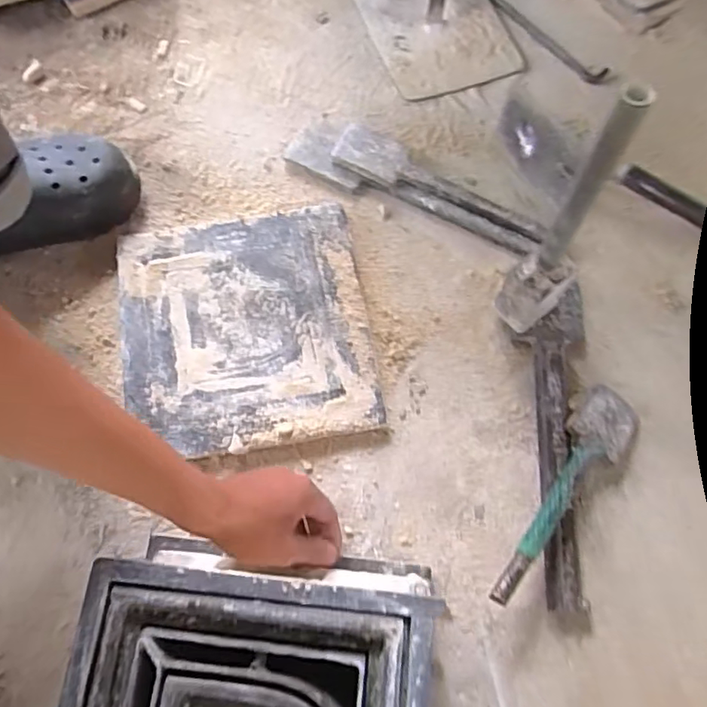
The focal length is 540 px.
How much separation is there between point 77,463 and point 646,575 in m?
0.476

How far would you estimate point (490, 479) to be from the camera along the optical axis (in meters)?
0.508

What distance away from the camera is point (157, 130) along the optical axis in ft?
2.117

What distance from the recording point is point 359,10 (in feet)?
2.363

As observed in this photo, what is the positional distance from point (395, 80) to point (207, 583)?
0.616 m

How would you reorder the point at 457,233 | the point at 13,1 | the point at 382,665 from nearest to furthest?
1. the point at 382,665
2. the point at 457,233
3. the point at 13,1

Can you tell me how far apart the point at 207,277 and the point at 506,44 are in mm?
496

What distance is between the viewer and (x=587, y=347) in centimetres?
56.7

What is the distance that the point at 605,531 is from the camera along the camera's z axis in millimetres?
496

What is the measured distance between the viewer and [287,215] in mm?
590

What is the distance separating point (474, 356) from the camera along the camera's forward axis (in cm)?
55.6

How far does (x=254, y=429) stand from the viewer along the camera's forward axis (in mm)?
515

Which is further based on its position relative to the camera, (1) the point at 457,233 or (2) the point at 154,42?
(2) the point at 154,42

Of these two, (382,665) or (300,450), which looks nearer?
(382,665)

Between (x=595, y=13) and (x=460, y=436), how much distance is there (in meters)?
0.632

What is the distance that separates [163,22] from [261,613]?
0.712 m

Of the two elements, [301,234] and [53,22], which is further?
[53,22]

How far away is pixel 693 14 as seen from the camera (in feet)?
2.380

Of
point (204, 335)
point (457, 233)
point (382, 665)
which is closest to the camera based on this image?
point (382, 665)

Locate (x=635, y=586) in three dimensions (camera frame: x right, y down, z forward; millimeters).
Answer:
(250, 206, 477)

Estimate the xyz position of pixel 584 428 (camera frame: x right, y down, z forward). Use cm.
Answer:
(21.9, 7.1, 50.8)

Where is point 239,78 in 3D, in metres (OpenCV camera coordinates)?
(-0.142, -0.342, 0.668)

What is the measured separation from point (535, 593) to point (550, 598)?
1.5 centimetres
